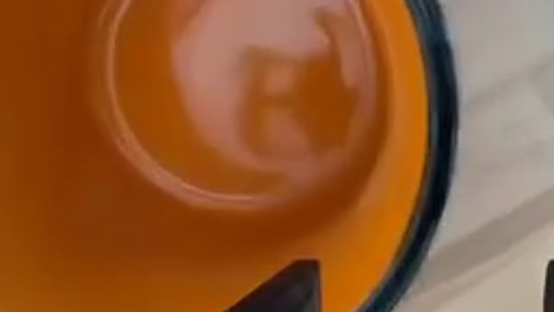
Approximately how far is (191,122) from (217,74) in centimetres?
1.6

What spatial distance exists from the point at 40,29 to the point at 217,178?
63 mm

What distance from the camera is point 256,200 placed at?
0.208 meters

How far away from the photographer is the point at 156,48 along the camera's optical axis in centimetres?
20.5

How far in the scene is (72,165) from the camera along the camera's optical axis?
0.188 m

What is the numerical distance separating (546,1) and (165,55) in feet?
0.363

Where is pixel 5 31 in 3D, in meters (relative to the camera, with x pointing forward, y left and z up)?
(0.166, 0.060, 0.028)

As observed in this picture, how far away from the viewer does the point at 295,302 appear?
88 mm

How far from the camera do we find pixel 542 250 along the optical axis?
210mm

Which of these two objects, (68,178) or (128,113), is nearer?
(68,178)

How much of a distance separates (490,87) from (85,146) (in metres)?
0.115

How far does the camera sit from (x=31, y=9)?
0.564 ft

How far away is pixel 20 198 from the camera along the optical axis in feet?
0.552

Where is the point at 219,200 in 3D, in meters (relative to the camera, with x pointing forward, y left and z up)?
(0.209, 0.016, -0.013)

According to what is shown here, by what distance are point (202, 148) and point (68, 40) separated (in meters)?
0.047

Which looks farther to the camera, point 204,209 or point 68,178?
point 204,209

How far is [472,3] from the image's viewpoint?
198 mm

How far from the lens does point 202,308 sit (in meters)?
0.170

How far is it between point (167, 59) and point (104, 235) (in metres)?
0.054

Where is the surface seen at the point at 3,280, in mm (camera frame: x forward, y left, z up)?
(151, 56, -26)
